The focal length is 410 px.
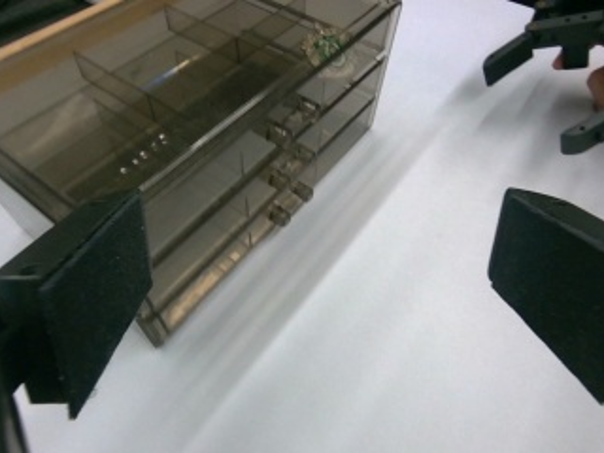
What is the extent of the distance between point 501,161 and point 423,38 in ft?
0.601

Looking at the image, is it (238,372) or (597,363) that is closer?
(597,363)

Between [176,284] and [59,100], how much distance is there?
0.131 meters

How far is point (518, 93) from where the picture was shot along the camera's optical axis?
0.385 metres

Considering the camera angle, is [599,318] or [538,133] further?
[538,133]

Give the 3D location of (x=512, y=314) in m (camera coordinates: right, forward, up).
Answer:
(0.129, 0.253, -0.054)

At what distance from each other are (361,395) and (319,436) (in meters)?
0.031

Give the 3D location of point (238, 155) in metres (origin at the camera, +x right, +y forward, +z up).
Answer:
(-0.031, 0.200, 0.035)

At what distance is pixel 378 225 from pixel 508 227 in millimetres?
196

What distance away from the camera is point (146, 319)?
0.203 m

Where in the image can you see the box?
[202,114]

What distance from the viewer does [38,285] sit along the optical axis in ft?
0.200

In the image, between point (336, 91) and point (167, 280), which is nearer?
point (167, 280)

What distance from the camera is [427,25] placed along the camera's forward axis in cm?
45.4

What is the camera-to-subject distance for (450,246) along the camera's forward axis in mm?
281

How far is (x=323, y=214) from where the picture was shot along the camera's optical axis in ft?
0.959

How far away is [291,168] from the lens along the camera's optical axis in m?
0.253

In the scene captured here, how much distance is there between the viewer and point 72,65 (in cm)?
23.4
